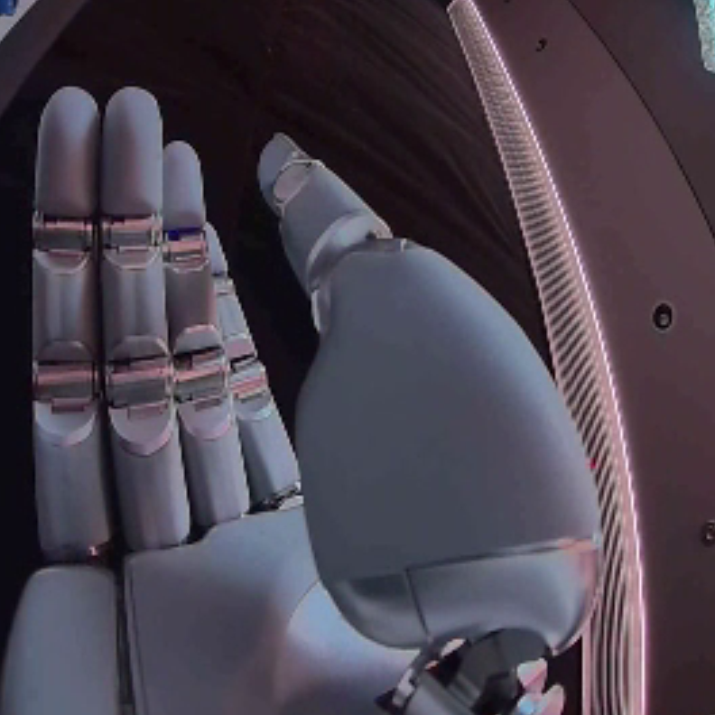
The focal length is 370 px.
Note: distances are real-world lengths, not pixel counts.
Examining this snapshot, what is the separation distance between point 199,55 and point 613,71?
188.2 cm

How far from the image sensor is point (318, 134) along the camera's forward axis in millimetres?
959

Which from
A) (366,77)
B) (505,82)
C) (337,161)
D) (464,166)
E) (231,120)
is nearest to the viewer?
(231,120)

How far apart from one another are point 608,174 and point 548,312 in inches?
24.36

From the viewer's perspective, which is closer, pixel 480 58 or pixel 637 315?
pixel 637 315

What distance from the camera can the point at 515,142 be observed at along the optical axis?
194.1cm

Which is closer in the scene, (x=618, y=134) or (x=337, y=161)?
(x=337, y=161)

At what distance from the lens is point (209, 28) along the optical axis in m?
0.78

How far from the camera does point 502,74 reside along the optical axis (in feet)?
6.62

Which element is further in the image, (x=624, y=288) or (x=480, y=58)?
(x=480, y=58)

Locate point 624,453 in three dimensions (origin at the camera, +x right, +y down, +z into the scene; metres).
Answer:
(1.132, 0.356, 1.326)

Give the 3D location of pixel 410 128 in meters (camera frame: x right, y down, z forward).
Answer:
(0.231, -0.735, 1.349)

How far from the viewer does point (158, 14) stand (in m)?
0.67

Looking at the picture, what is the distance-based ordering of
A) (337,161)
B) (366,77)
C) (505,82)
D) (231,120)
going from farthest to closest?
(505,82) > (366,77) > (337,161) > (231,120)

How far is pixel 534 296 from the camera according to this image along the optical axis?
5.774 feet

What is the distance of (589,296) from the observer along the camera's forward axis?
5.046 feet

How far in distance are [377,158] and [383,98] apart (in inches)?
12.71

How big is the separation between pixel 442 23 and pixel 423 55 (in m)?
0.86

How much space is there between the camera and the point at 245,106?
2.603ft

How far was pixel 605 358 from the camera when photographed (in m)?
1.45

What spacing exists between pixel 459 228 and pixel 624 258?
804 mm

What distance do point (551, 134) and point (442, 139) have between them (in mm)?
732

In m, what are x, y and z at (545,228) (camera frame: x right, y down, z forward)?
(1.021, -0.517, 1.766)
